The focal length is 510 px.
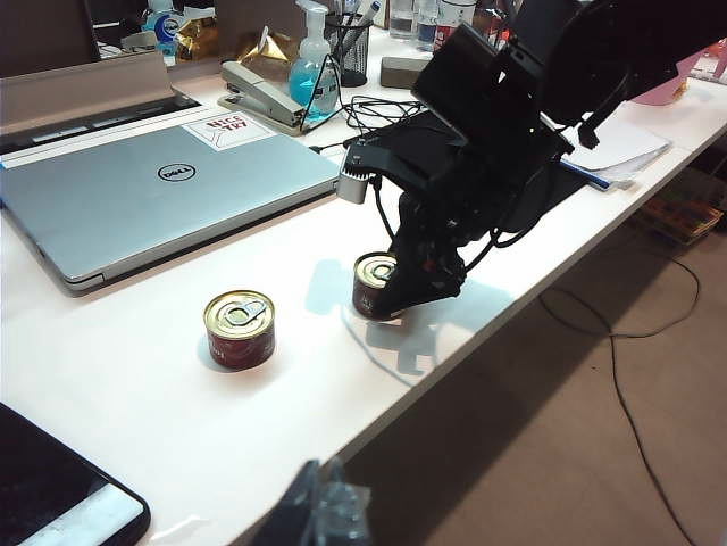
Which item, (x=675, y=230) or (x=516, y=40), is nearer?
(x=516, y=40)

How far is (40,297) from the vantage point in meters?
0.45

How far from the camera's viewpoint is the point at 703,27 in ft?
0.96

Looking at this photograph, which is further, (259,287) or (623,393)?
(623,393)

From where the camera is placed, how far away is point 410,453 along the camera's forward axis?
1270 mm

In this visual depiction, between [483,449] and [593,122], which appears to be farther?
[483,449]

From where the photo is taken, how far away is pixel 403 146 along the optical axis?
736 mm

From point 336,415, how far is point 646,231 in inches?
84.62

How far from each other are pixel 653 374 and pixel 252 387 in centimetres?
149.0

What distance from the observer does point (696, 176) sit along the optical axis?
7.241ft

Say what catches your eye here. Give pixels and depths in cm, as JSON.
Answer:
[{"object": "closed laptop", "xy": [158, 188], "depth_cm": 55.8}, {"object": "stapler", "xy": [265, 91], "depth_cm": 74.0}]

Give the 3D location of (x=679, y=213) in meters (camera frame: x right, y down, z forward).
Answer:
(1.233, -0.246, 2.086)

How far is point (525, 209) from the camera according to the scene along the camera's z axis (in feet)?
2.06

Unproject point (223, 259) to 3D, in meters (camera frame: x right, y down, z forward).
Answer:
(-0.147, -0.014, 0.507)

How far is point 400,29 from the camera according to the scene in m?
1.15

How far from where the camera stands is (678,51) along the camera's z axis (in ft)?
1.00

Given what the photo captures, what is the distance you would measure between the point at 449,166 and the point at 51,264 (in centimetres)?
35.7

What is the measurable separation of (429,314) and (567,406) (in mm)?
1112
